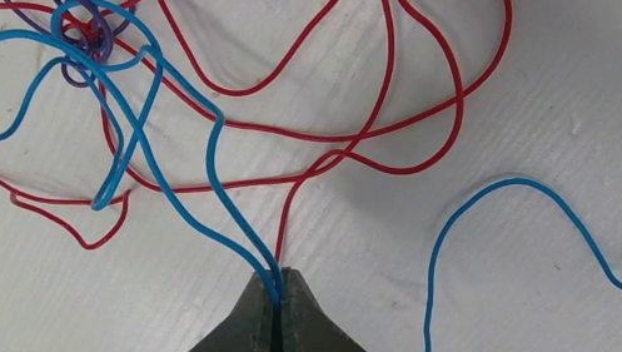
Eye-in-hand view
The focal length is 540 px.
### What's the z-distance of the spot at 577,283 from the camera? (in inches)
7.2in.

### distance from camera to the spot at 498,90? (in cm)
17.3cm.

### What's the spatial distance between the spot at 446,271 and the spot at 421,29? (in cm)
8.2cm.

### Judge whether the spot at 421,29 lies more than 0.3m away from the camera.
No.

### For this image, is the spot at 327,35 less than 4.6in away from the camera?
No.

